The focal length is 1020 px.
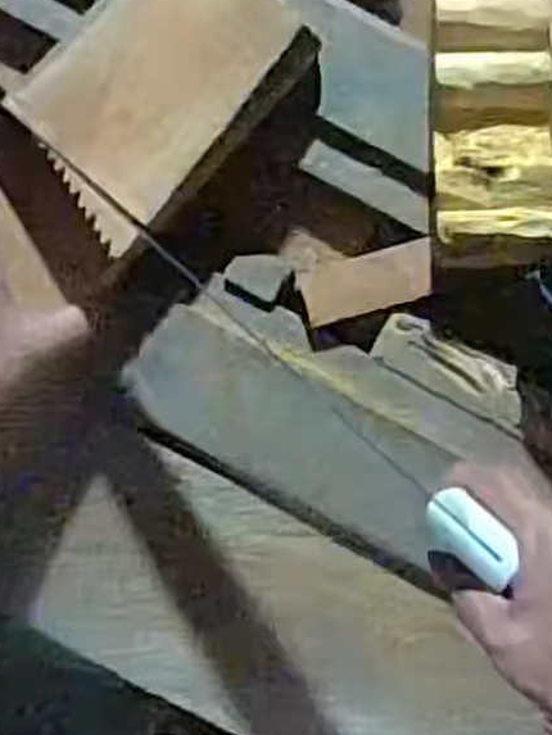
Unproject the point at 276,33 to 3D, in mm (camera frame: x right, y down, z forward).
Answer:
(0, -179, 531)

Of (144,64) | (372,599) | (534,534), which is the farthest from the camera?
(372,599)

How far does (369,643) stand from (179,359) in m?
0.191

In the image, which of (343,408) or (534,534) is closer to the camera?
(534,534)

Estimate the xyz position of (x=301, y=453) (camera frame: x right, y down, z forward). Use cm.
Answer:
(1.5, 4.8, 59.1)

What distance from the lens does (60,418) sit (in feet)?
1.893

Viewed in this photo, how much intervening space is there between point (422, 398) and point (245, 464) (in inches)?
4.23

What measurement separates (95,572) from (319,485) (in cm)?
13.0

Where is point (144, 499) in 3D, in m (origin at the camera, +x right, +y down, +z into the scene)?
(-0.072, 0.072, 0.589)

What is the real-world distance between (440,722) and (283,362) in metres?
0.219

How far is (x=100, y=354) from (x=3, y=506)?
0.307ft

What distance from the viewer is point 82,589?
23.05 inches

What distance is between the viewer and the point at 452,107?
54.5cm

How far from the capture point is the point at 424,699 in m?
0.589

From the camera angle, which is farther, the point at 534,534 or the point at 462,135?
the point at 462,135

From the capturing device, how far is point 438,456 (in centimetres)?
57.7

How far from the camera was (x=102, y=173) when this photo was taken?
0.540 m

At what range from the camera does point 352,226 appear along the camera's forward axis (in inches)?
23.38

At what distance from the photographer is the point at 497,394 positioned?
56.7cm

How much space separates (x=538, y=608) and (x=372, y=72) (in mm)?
332

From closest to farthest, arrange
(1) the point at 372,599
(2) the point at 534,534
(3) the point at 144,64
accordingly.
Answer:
(2) the point at 534,534 < (3) the point at 144,64 < (1) the point at 372,599

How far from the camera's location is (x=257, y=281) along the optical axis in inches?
23.00
